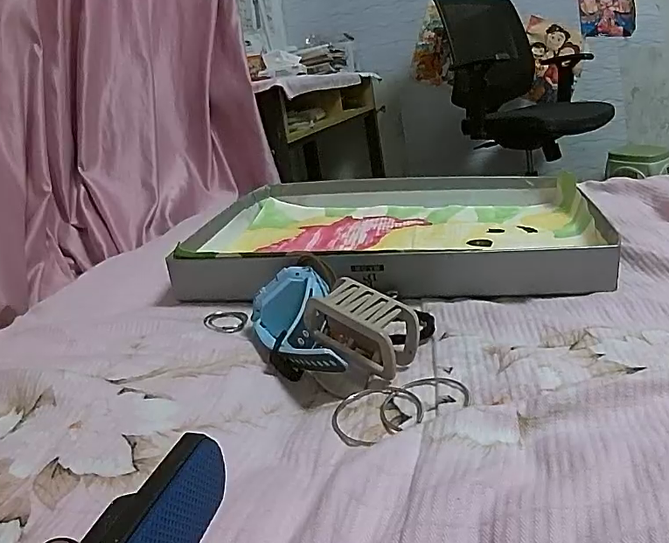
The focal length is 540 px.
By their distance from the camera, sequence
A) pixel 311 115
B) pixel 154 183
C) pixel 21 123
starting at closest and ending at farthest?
pixel 21 123 < pixel 154 183 < pixel 311 115

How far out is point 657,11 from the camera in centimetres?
174.5

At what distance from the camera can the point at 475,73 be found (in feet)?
5.514

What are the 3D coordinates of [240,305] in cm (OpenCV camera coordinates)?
(-7.1, 2.5, 40.2)

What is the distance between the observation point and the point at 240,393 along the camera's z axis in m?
0.281

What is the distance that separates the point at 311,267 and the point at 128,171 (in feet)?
2.653

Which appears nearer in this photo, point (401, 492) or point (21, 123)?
point (401, 492)

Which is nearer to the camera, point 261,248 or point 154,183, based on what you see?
point 261,248

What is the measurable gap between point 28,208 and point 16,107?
0.520ft

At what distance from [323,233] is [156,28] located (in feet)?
3.060

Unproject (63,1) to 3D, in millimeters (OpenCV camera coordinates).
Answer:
(-574, -530, 883)

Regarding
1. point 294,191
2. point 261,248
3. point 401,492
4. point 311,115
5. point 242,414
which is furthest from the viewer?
point 311,115

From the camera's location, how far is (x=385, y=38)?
212.6 centimetres

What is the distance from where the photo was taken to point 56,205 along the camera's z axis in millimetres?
963

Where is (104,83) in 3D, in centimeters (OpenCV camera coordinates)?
(-50.8, -39.3, 102.8)

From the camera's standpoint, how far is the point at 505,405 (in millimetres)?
229

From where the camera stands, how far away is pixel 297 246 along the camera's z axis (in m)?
0.507

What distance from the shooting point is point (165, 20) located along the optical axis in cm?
116.4

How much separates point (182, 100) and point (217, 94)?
0.083 meters

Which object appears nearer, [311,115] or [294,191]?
[294,191]

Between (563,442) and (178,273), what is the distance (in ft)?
1.013

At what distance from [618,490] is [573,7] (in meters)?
2.232

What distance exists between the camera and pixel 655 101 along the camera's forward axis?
1.878m
